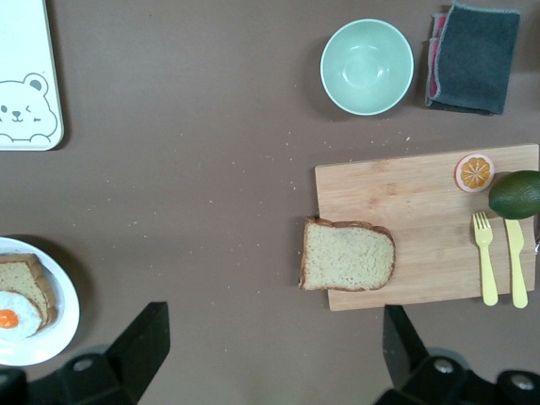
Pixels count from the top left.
lens-to-bread slice at pixel [349, 254] distance	55.4 cm
width across the bread slice at pixel [349, 254]	14.1 cm
depth to the plate at pixel [28, 352]	60.5 cm
